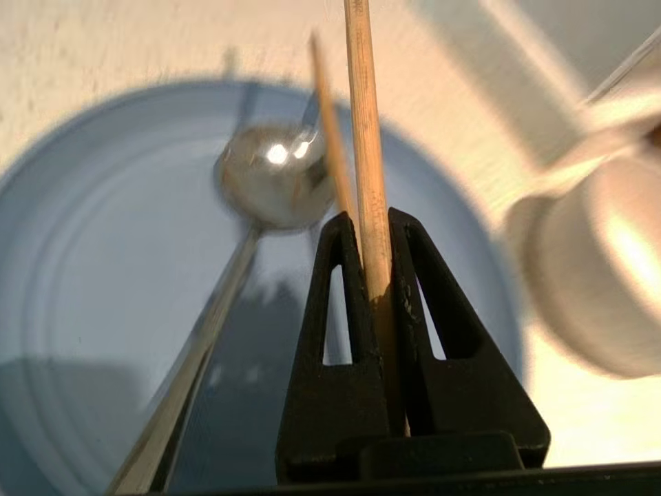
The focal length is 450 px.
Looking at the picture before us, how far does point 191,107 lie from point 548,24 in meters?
0.222

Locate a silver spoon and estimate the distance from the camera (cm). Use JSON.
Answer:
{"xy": [273, 175], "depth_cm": 19.1}

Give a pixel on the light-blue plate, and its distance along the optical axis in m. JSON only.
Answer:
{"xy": [76, 262], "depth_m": 0.162}

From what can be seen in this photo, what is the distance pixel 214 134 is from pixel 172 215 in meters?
0.044

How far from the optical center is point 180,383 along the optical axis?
6.03 inches

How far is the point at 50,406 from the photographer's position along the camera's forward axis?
5.36 inches

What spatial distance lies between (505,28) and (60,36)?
256 millimetres

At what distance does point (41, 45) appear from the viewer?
0.215m

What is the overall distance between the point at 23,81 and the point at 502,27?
0.891 ft

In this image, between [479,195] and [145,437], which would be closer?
[145,437]

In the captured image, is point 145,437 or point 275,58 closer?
point 145,437

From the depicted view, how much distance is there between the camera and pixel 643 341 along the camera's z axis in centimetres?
18.7

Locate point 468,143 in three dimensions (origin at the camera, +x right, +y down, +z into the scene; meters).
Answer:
(0.084, -0.063, 0.270)

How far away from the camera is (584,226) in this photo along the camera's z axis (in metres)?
0.200

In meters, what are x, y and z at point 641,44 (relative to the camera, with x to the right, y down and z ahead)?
(0.170, -0.111, 0.239)

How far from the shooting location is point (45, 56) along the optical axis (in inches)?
8.36

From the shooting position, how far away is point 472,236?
0.206 meters

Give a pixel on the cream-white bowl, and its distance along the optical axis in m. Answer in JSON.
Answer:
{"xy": [642, 269], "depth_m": 0.252}

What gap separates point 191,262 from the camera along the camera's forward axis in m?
0.178
